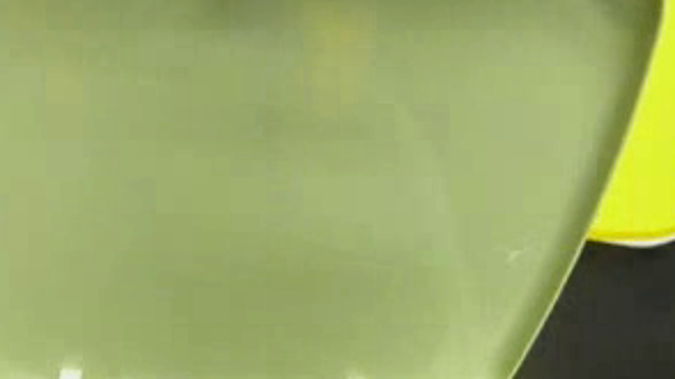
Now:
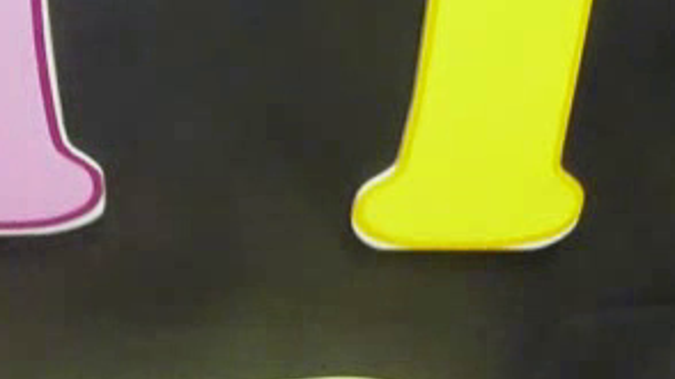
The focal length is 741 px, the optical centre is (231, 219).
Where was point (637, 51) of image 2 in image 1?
out of view
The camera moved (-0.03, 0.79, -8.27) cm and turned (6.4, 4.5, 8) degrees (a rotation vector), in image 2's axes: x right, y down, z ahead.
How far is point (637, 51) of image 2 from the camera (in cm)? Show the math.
Match in image 1: out of view, so can't triangulate
Estimated depth ≈ 41.8 cm
